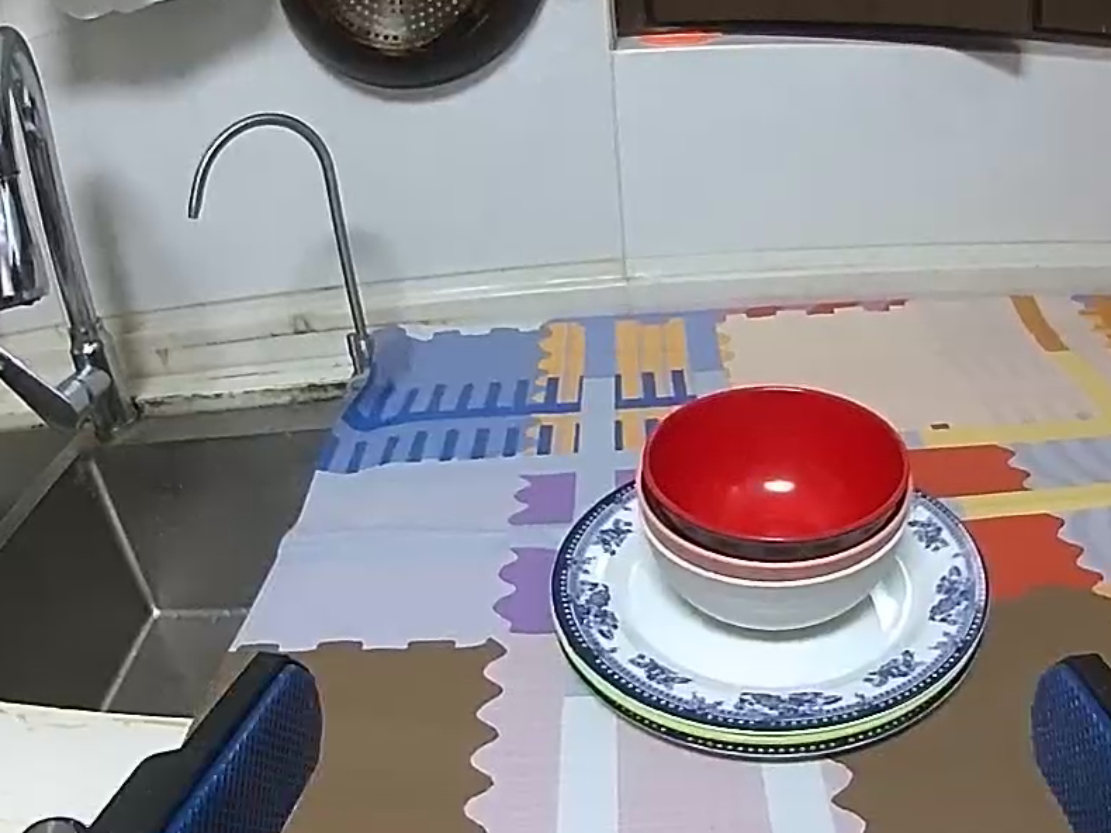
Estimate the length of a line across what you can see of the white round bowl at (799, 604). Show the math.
Actual size: about 9.4 cm
Opposite edges: (668, 583), (876, 585)
Size in the image = sqrt((876 - 668)^2 + (585 - 583)^2) = 208 px
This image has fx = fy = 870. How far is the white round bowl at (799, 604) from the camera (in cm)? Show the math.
Distance = focal length * actual size / size in the image = 870 * 9.4 / 208 = 39.3 cm
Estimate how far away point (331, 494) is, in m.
0.549
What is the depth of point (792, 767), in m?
0.346
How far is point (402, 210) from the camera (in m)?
0.715
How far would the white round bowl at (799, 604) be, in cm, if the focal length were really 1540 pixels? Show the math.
Distance = focal length * actual size / size in the image = 1540 * 9.4 / 208 = 69.6 cm
